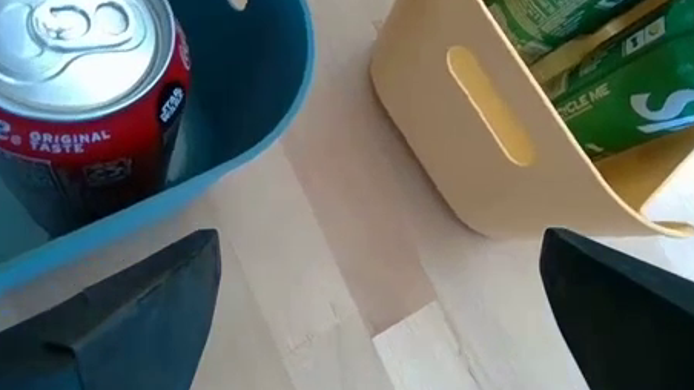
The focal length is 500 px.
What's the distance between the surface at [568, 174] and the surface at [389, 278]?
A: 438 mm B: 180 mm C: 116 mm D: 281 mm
C: 116 mm

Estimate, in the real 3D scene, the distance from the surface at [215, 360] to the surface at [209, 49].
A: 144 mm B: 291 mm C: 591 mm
A: 144 mm

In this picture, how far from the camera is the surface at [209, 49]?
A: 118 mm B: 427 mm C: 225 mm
C: 225 mm

